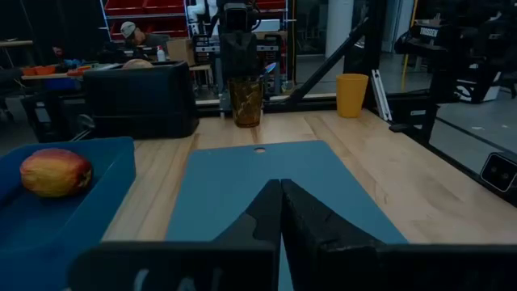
Question: How far must I translate sideways so my jaws align with the apple @ (56,170)? (Unit: centimeters) Number only. Positive means left.
Answer: +31.2

